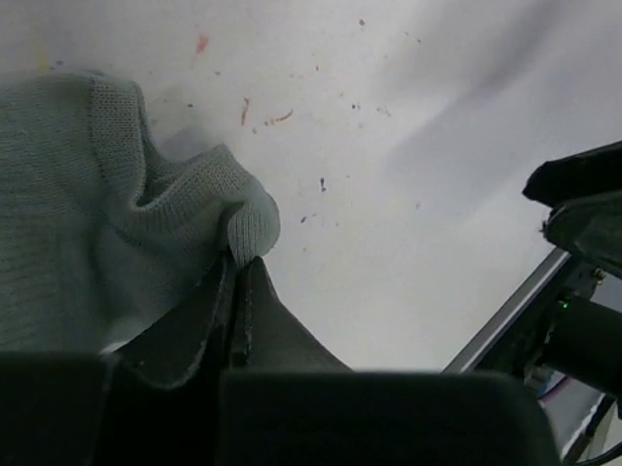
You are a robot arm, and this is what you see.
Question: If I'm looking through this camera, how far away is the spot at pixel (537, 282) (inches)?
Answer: 16.7 in

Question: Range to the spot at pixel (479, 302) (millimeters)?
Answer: 366 mm

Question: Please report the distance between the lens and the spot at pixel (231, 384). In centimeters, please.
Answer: 3.4 cm

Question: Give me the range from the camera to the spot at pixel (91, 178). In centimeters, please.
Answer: 13.8 cm

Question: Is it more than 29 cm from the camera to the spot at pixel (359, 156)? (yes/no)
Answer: No

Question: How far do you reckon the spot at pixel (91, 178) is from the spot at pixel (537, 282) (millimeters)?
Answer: 373 mm

